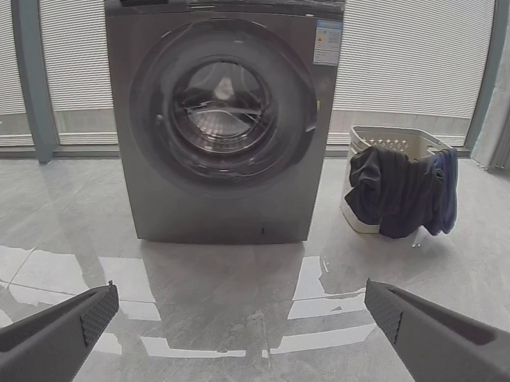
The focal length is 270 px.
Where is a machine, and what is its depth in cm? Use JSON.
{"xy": [221, 54], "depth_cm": 60.7}
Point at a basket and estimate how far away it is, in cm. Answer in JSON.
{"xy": [416, 144], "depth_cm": 99.1}
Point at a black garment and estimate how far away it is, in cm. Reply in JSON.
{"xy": [396, 192], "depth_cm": 75.6}
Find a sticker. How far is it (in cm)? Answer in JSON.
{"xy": [329, 30], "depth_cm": 57.9}
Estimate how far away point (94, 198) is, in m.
1.09
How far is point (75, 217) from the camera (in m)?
0.97
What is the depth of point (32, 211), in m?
0.97
